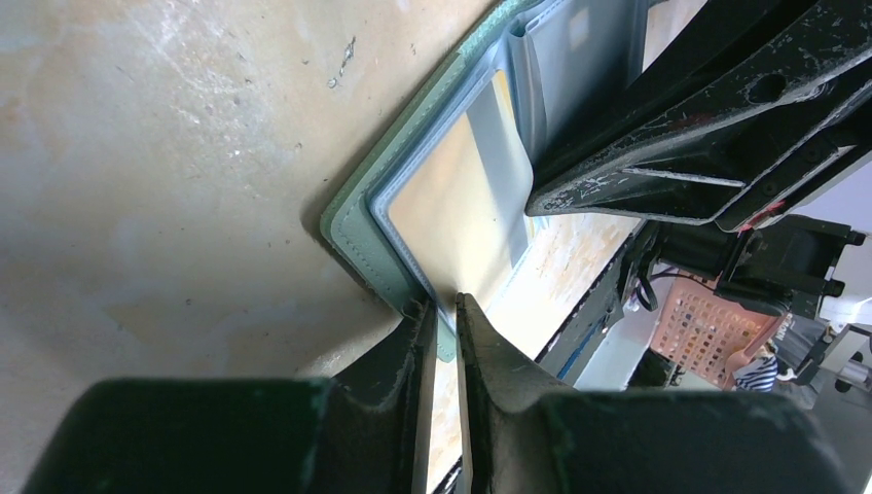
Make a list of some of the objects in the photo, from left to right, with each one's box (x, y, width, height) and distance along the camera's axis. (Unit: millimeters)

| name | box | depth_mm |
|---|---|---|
| pink plastic basket | [650, 278, 130, 111] | 854 |
| striped cloth | [734, 356, 44, 36] | 806 |

